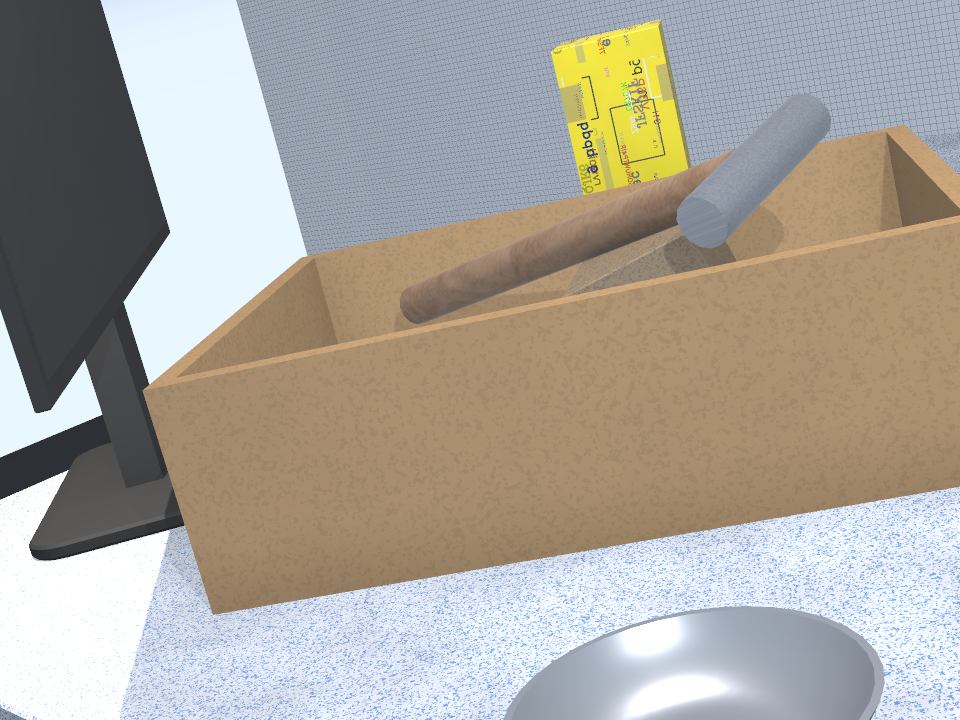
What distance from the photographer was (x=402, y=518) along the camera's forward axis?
0.703m

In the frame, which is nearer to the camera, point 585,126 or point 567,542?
point 567,542

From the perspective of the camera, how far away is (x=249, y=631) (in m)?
0.700

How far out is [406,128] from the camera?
5699 mm

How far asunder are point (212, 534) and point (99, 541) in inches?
7.34

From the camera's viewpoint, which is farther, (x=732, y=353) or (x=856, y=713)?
(x=732, y=353)

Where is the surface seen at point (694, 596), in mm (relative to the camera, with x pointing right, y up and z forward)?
(91, -100, 619)

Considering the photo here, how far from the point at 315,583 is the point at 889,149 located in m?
0.448

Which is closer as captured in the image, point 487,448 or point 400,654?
point 400,654

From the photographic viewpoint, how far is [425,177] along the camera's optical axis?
572.3 cm

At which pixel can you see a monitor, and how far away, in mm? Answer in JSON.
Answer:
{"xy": [79, 261], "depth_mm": 821}

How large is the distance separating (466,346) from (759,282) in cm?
13.6

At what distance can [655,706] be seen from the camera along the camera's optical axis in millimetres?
527

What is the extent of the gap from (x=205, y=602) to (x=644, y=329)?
27.1 centimetres

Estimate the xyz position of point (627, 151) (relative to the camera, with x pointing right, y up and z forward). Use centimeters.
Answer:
(9.7, 13.8, 96.6)

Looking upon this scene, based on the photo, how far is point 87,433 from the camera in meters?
5.156

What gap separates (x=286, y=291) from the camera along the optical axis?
0.903 metres

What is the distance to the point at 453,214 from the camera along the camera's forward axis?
5694 millimetres
